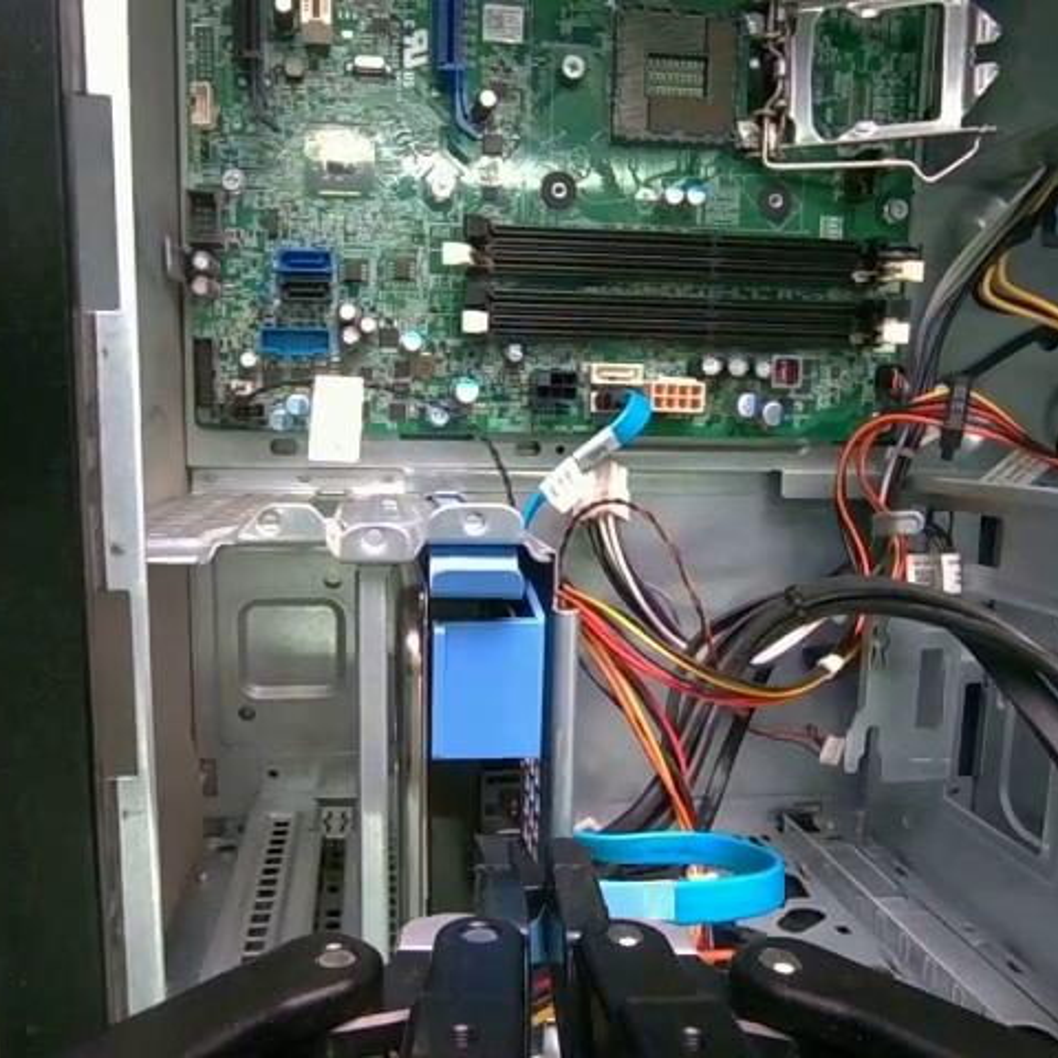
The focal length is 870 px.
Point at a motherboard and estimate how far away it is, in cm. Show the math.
Location: (499, 210)
Opposite edges: (186, 219), (907, 219)
Size in the image = 907 - 186 = 721 px
True size ≈ 24.1 cm
Distance from the camera = focal length × true size / size in the image = 870 × 24.1 / 721 = 29.1 cm
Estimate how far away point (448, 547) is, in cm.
15.7
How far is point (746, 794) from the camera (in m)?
0.34
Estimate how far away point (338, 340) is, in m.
0.28
